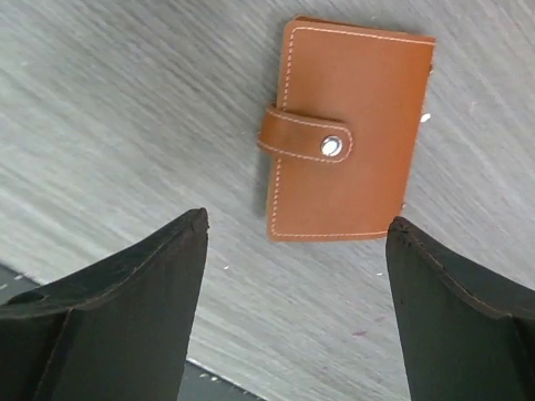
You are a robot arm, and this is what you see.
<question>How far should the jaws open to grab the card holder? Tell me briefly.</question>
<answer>About 7.7 centimetres across.</answer>
